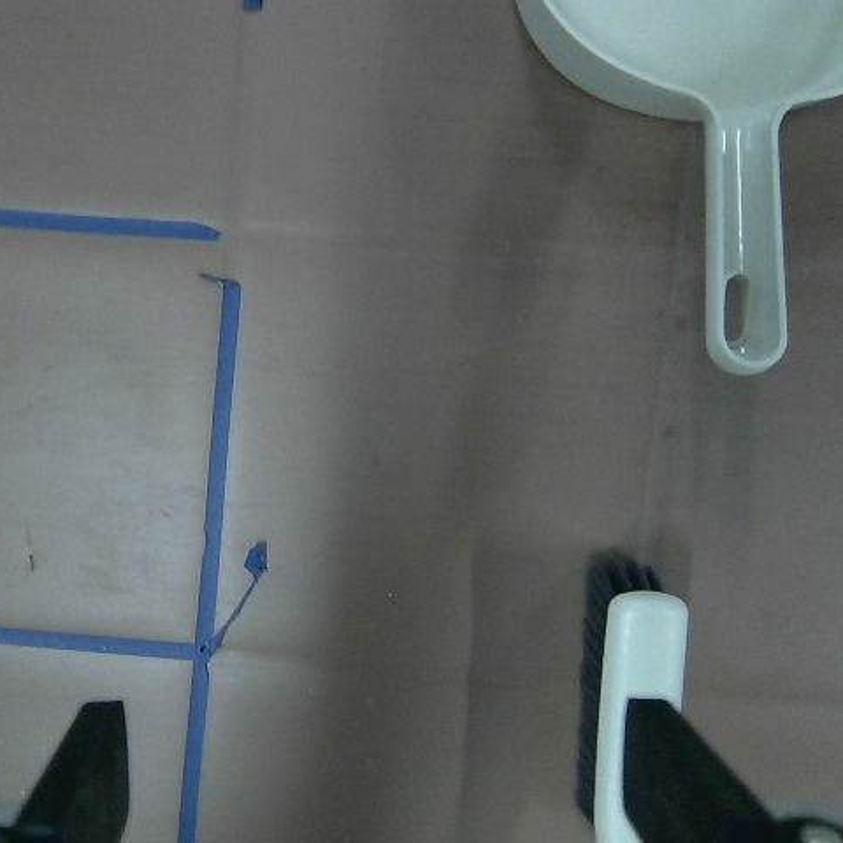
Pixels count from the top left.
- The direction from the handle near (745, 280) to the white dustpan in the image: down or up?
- Up
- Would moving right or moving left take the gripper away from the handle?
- Left
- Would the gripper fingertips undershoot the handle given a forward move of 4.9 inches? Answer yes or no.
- Yes
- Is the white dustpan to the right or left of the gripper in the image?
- Right
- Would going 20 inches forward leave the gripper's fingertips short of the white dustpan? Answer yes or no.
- No
